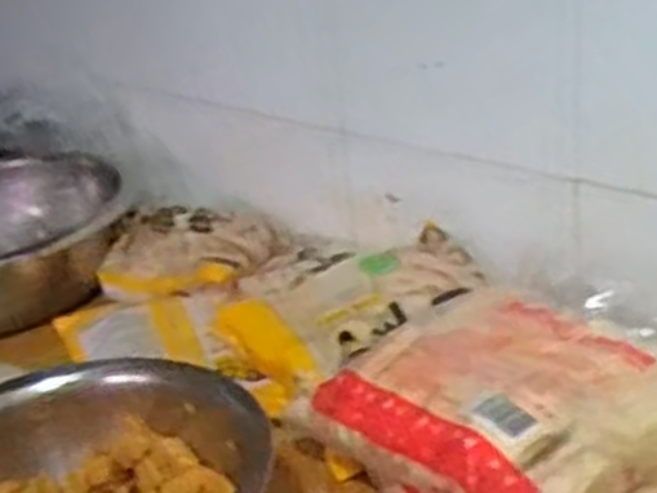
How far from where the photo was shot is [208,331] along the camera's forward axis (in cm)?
102.8

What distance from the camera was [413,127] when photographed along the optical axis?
1125 mm

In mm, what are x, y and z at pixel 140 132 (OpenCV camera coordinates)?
(-258, -156, 1417)

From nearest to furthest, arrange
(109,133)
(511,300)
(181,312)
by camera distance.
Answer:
1. (511,300)
2. (181,312)
3. (109,133)

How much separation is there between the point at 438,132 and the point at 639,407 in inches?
17.29

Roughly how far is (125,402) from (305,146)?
529mm

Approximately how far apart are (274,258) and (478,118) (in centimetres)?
28.3

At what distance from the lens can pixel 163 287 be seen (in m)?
1.193

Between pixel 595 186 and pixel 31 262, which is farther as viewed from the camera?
pixel 31 262

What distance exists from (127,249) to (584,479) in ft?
2.337

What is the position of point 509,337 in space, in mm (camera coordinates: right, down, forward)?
(151, 76, 859)

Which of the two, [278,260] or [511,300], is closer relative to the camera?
[511,300]

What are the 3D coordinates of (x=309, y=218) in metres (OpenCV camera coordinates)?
(-0.025, -0.035, 1.316)

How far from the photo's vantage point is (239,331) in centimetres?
100.2

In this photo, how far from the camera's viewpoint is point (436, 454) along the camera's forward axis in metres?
0.749

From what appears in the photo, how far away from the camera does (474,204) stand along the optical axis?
3.701ft

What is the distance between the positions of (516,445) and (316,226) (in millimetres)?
626

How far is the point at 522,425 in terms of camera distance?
2.424 feet

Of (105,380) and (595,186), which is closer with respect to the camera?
(105,380)

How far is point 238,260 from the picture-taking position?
1193mm

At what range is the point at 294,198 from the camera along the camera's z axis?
1326 mm

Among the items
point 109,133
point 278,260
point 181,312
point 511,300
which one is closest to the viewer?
point 511,300

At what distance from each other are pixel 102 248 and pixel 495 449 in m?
0.626
